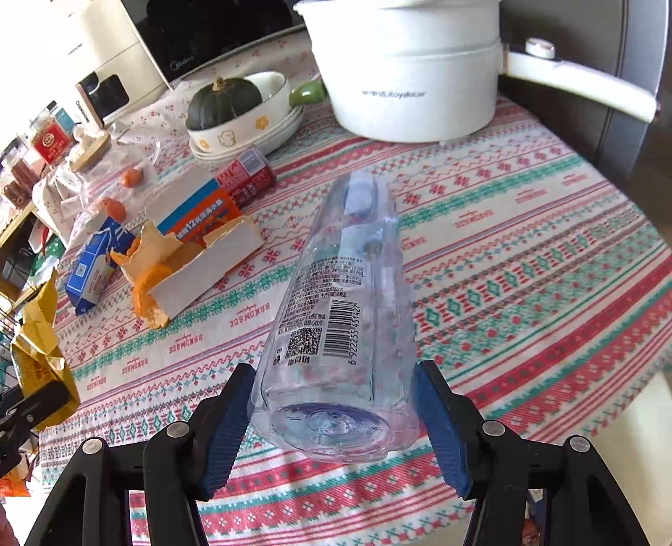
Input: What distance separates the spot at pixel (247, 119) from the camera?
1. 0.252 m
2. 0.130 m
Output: 1
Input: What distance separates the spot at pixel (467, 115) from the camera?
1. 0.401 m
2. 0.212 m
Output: 2
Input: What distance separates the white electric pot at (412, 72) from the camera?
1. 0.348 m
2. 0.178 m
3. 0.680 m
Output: 2
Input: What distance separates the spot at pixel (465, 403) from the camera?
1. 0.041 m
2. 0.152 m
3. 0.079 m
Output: 3
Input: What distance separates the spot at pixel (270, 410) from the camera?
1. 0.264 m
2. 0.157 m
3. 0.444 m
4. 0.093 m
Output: 4
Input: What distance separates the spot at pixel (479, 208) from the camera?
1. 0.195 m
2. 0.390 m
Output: 1
